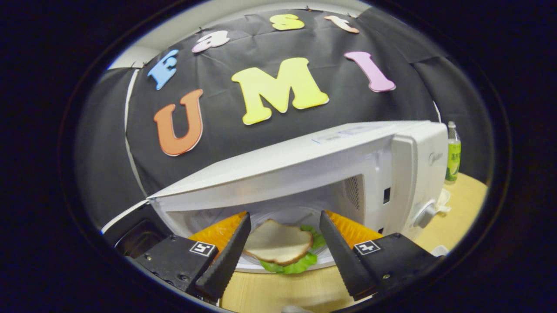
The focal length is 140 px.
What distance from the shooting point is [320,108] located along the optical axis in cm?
49.6

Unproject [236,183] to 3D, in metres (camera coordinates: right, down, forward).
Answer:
(-0.038, 0.023, 0.116)

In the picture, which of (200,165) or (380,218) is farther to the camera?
(200,165)

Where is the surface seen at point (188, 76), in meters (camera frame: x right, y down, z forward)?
(-0.452, -0.464, 0.454)

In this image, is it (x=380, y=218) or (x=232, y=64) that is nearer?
(x=380, y=218)

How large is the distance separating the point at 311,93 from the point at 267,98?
0.18m

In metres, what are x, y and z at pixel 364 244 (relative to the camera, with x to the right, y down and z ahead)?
(0.058, 0.066, 0.065)

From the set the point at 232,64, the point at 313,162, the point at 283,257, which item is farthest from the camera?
the point at 232,64

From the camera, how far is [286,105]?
49.9 cm

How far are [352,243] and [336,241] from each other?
15 millimetres

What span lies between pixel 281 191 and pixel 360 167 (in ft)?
0.24

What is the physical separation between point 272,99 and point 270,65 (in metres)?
0.20

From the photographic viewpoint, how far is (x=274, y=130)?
51.2 cm

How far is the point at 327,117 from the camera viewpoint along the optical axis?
49.7 centimetres

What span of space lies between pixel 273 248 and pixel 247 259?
0.06 meters

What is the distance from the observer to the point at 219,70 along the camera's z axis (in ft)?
1.48

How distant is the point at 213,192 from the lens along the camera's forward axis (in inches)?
4.72

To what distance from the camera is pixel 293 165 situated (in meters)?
0.11

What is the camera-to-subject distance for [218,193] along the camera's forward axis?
120mm

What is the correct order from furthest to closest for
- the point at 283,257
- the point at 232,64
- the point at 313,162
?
the point at 232,64 > the point at 283,257 > the point at 313,162

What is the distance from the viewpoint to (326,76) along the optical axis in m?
0.47

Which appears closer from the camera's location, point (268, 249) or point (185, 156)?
point (268, 249)

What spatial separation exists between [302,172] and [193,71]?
29.83 inches
